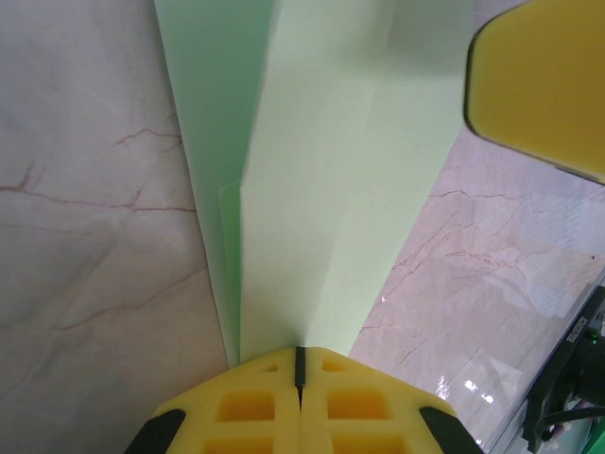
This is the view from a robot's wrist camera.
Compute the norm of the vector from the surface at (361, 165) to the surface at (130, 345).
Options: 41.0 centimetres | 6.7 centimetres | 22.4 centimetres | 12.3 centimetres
6.7 centimetres
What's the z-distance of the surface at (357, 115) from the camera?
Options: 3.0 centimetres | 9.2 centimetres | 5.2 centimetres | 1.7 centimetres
9.2 centimetres
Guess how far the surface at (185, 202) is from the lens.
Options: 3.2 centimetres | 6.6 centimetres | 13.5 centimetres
6.6 centimetres
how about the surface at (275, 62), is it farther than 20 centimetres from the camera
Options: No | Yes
No
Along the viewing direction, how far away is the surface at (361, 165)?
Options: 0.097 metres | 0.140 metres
0.097 metres
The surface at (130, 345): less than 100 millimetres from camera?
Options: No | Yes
Yes
